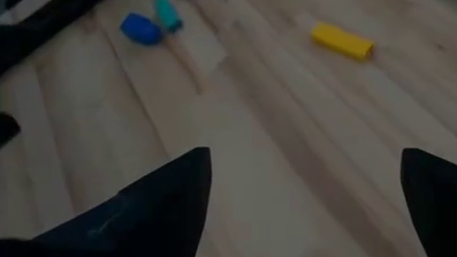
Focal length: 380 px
**Question:** Which way, and how far, should the hand shift sideways to be centered on the yellow block at (337, 39)?
**Answer:** 0.065 meters right

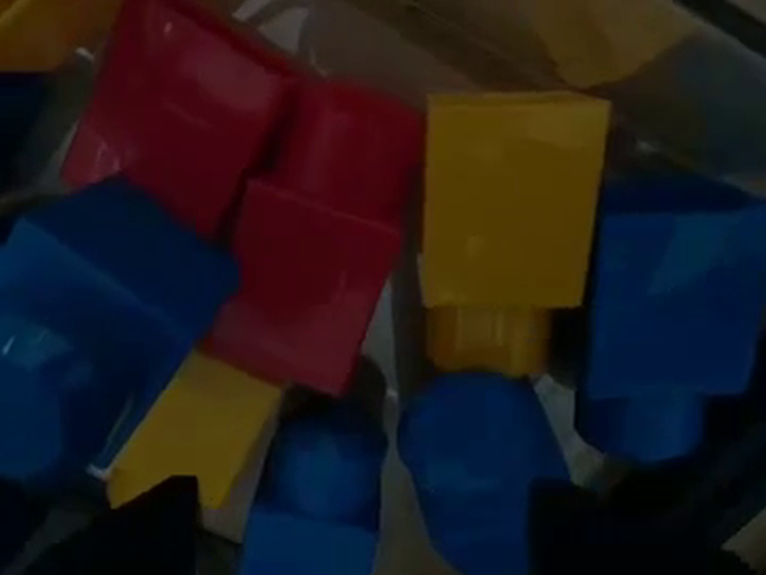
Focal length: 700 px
**Question:** Which way, and how far, should the hand shift sideways to be centered on the small blue block at (309, 548)?
**Answer:** 0.009 meters left

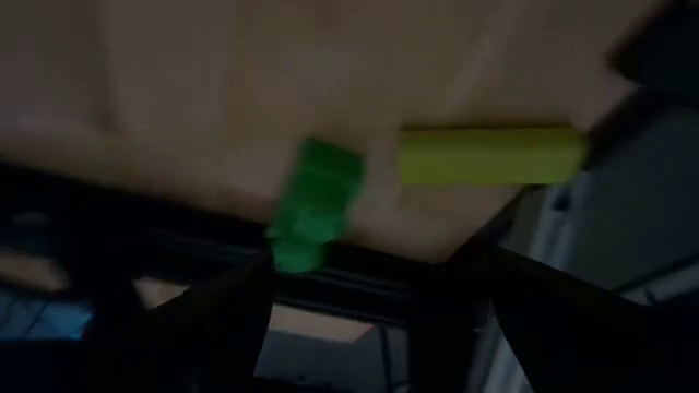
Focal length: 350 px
**Question:** Which way, and how far, should the hand shift sideways to be centered on the yellow block?
**Answer:** 0.046 meters right

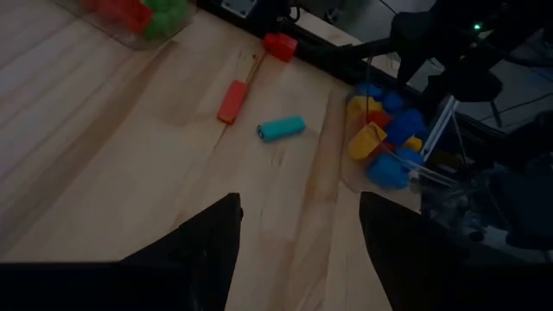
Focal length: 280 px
**Question:** Which way, and how far, should the hand shift sideways to be centered on the red block at (237, 92)?
**Answer:** 0.074 meters left

